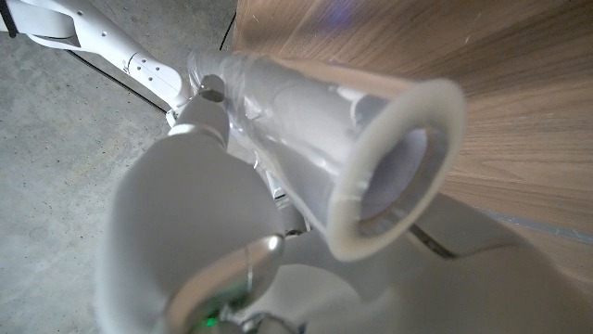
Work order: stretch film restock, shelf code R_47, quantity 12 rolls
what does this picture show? A close-up of a clear plastic film roll next to white robot parts, with a grey floor and a wood-grain surface behind.
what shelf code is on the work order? R_47
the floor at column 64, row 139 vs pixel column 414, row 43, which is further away the floor at column 64, row 139
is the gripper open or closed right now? Can't tell for sure from this view
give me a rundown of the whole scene A roll of clear plastic film sits in the middle of the view with its open end facing the camera. Smooth pale robot parts are around it, including a white arm at the upper left and a small green light near the bottom. Behind them are a grey concrete-like floor on the left and a brown wood-grain surface on the right.
